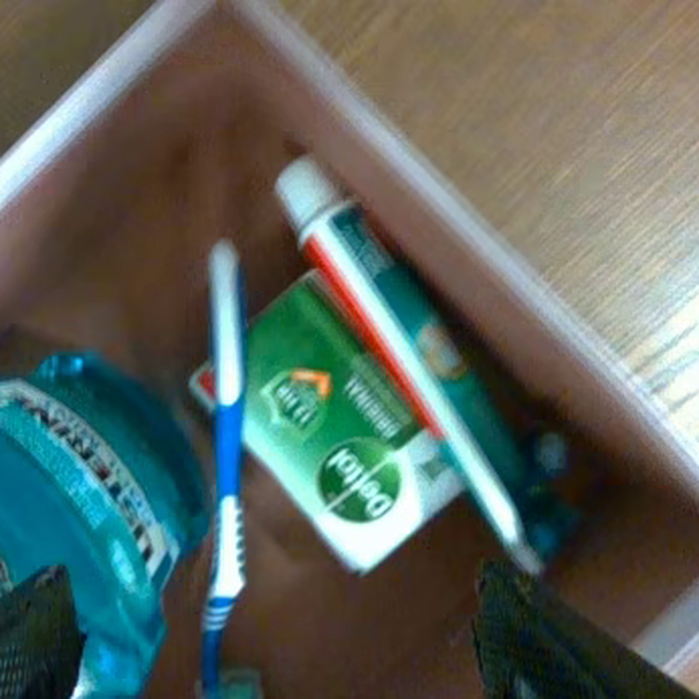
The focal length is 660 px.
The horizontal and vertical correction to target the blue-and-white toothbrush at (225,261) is 1.7 cm left and 1.3 cm up.
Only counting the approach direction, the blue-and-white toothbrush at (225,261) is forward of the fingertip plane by 12.1 cm.
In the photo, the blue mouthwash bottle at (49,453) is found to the left of the gripper.
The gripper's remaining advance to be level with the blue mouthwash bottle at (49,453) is 4.0 cm.
